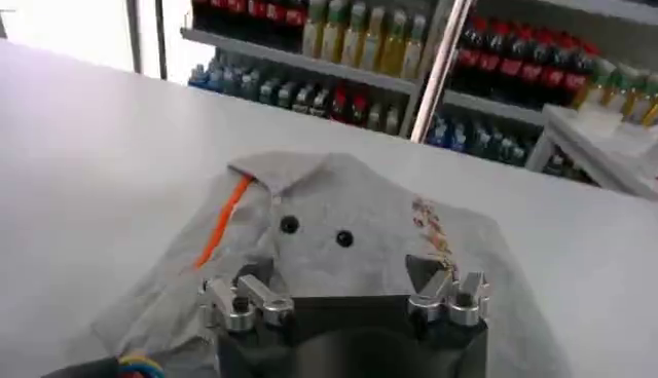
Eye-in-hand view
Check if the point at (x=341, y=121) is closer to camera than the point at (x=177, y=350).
No.

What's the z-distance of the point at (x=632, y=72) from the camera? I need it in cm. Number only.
108.1

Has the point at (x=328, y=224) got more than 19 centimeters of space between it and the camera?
Yes.

